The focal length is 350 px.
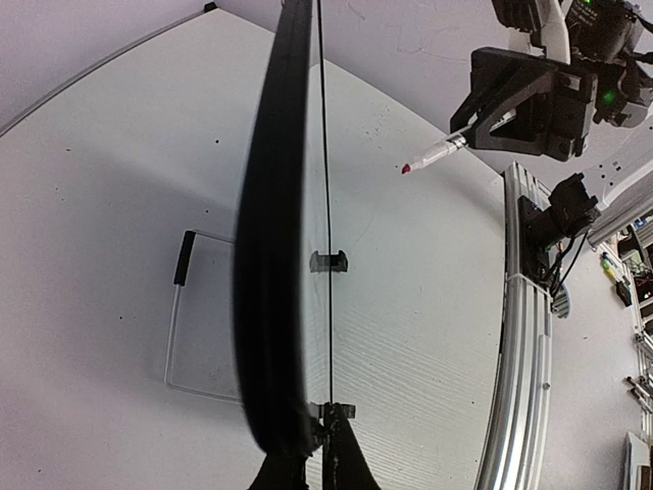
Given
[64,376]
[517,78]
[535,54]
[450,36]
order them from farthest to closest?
[450,36], [64,376], [535,54], [517,78]

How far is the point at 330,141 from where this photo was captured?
1.623 ft

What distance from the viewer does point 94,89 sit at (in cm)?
38.9

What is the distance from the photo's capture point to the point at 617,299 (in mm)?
641

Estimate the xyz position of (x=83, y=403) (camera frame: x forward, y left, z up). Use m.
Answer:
(0.223, 0.198, -0.139)

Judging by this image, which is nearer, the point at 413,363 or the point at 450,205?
the point at 413,363

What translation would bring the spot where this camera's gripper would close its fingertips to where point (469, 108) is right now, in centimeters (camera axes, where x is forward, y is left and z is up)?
(9.4, -9.2, 13.1)

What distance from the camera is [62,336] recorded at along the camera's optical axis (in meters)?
0.24

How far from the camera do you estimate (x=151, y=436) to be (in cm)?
23.4

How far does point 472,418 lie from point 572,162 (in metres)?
0.60

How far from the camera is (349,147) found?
0.50 meters

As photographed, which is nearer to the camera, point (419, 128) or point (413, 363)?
point (413, 363)

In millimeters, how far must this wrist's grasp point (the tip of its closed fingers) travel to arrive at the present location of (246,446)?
218

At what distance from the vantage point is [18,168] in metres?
0.29

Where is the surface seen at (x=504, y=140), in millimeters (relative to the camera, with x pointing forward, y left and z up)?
(189, -116, 61)

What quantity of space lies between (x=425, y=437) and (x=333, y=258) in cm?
22.5

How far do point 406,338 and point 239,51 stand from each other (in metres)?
0.53

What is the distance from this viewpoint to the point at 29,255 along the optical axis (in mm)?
259

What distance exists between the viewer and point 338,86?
0.59 meters

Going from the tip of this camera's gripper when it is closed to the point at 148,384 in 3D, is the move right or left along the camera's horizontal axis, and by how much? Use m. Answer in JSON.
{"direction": "left", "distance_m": 0.145}

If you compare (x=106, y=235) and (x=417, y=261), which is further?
(x=417, y=261)

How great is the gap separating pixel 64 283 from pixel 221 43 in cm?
48.5

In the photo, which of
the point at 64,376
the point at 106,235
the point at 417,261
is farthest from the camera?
the point at 417,261

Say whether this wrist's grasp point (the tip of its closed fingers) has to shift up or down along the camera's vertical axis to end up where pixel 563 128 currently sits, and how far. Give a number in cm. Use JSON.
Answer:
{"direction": "up", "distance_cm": 12.9}

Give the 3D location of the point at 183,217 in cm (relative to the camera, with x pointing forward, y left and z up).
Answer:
(34.8, 14.2, 2.2)

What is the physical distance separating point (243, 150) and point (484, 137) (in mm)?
314
